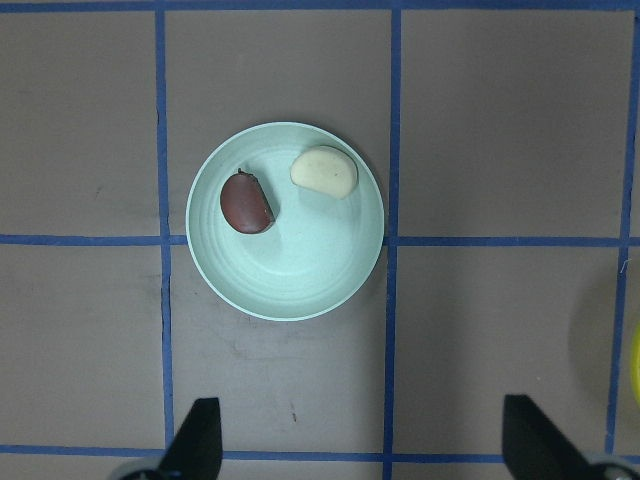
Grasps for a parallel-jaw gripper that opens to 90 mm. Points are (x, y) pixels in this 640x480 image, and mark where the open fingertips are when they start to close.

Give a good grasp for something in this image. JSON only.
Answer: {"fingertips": [[218, 216], [276, 191]]}

